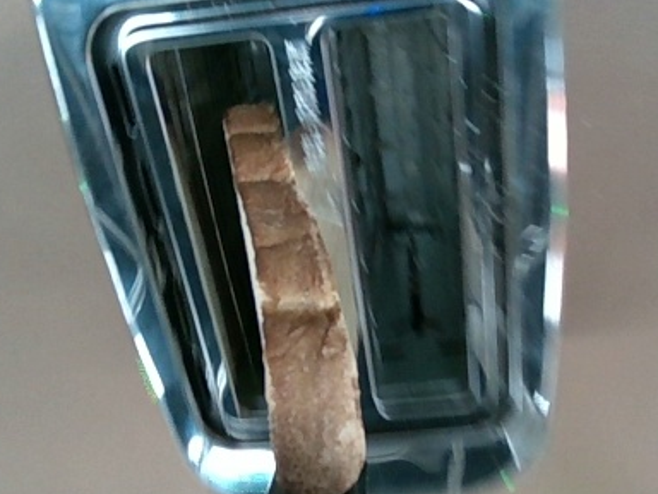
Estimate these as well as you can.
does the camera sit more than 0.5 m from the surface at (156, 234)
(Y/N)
N.

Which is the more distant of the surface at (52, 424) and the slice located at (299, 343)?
The surface at (52, 424).

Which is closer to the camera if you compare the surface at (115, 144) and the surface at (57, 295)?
The surface at (115, 144).

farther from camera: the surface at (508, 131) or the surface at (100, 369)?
The surface at (100, 369).

